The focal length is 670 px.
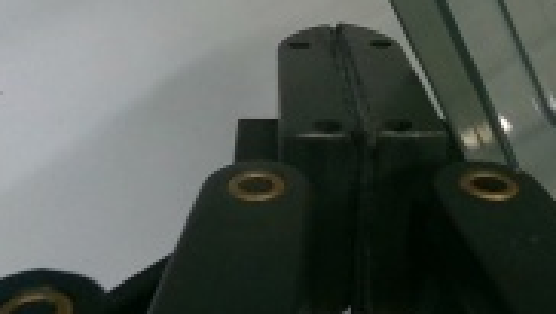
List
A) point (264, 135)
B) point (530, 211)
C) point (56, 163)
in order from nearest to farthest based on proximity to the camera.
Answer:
point (530, 211) < point (264, 135) < point (56, 163)

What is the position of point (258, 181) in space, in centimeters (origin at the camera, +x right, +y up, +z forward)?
(-0.2, -0.3, 8.0)

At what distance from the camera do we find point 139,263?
4.65 inches

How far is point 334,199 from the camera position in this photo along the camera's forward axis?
0.284 feet

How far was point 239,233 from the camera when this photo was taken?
0.07 meters

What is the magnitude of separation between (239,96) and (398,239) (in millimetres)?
50

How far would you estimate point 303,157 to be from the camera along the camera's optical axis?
0.279ft

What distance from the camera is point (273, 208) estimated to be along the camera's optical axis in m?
0.07

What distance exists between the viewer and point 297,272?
6.4cm

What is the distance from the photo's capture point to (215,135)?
0.405 ft

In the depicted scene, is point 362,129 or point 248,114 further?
point 248,114

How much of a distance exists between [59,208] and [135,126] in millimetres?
20

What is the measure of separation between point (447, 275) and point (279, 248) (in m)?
0.02

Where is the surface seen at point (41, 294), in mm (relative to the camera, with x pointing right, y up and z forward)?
(-23, -13, 65)

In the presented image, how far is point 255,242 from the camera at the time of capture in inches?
2.71

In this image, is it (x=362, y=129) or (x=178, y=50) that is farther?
(x=178, y=50)

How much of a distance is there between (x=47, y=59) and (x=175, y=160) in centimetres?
3.1

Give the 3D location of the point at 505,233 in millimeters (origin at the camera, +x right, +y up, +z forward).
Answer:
(24, -8, 69)

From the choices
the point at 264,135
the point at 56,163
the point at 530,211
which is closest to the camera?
the point at 530,211

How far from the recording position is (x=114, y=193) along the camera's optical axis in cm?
12.0
